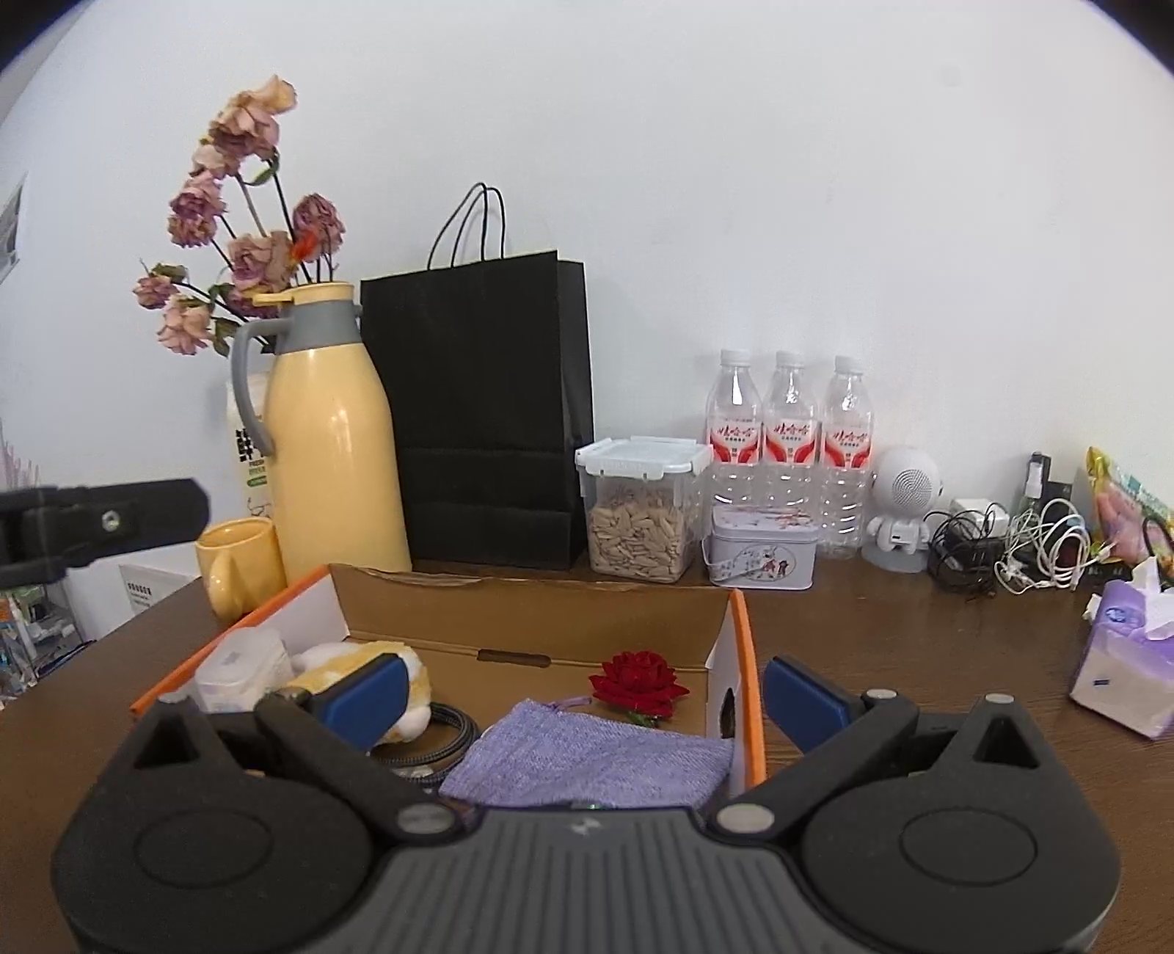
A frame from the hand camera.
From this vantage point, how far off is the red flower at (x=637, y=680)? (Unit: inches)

Approximately 13.2 inches.

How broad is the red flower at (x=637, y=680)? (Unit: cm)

roughly 5.5 centimetres

